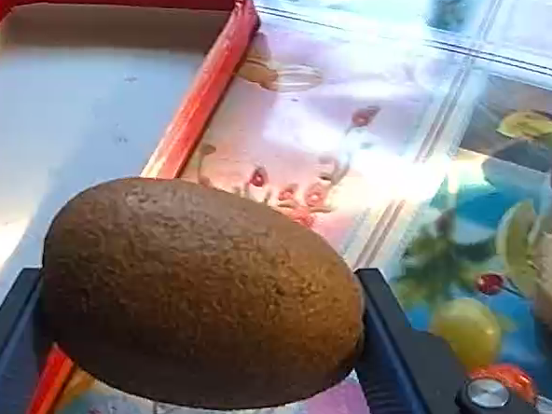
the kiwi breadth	41 millimeters
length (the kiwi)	59 millimeters
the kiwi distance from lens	93 millimeters
